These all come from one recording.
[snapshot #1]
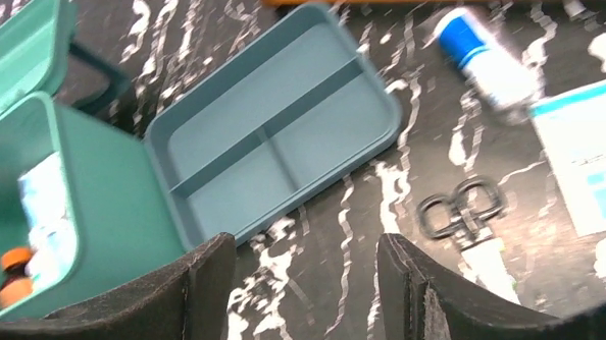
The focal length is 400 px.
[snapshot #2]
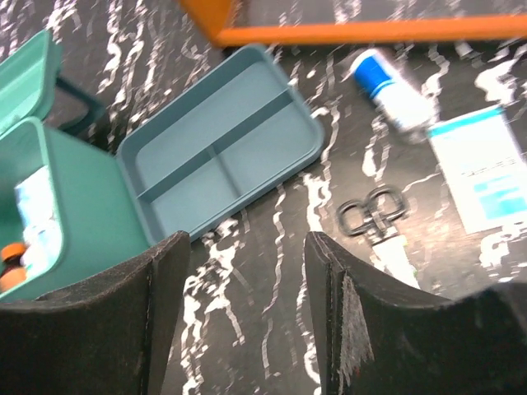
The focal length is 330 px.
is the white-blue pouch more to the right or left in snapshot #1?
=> right
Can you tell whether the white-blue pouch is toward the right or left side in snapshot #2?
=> right
